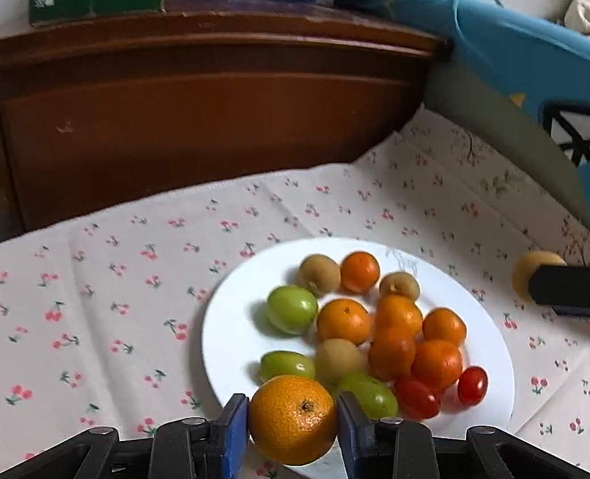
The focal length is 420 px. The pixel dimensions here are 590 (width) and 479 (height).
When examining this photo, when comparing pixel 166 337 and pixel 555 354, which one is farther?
pixel 555 354

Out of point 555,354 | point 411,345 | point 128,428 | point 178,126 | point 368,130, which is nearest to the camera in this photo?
point 128,428

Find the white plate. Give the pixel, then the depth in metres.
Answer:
(239, 306), 0.268 metres

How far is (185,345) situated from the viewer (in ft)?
0.82

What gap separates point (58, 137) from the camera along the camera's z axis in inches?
13.34

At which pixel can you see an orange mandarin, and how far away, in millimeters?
(294, 420), 130 millimeters

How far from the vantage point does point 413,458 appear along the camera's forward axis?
0.08m

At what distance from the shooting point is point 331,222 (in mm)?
382

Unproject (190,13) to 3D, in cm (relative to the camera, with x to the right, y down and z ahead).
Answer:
(-8.5, -19.1, 31.1)

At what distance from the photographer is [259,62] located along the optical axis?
1.231ft

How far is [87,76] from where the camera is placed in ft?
1.04

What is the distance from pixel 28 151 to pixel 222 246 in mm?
210

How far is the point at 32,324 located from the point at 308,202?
0.26 metres

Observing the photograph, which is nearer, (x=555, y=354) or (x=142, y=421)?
(x=142, y=421)

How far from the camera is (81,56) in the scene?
0.996 feet

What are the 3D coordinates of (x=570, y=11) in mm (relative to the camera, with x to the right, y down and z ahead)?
(669, -600, 780)

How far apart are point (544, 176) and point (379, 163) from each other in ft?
0.60

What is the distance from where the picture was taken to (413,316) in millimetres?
262

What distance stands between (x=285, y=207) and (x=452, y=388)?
217mm

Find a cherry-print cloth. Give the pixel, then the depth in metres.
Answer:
(12, 340), 0.228 metres
